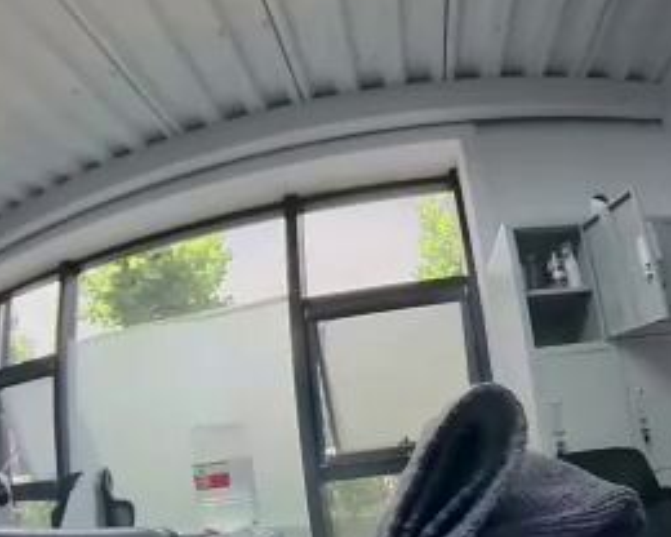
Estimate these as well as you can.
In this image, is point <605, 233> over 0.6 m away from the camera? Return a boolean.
true

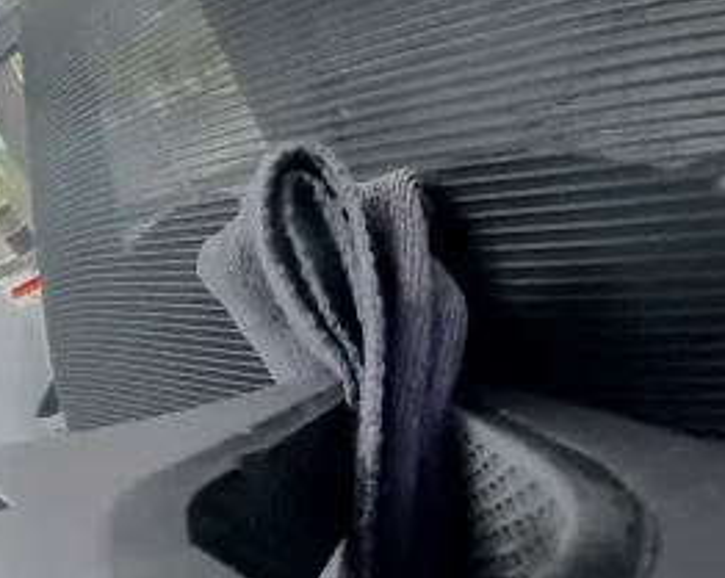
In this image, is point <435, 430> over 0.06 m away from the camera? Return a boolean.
true

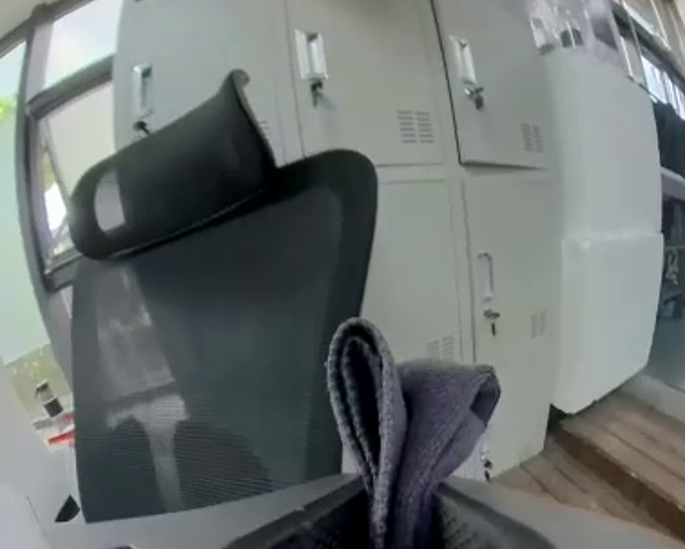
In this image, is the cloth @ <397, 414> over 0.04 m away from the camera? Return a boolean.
true

